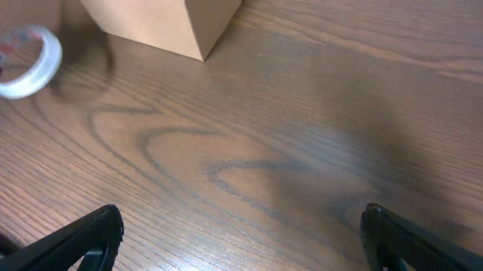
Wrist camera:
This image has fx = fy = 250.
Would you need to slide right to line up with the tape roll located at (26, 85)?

No

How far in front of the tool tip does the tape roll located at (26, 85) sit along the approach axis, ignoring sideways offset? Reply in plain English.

18.8 centimeters ahead.

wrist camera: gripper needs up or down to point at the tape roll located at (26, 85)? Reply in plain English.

Up, as the camera sees it.

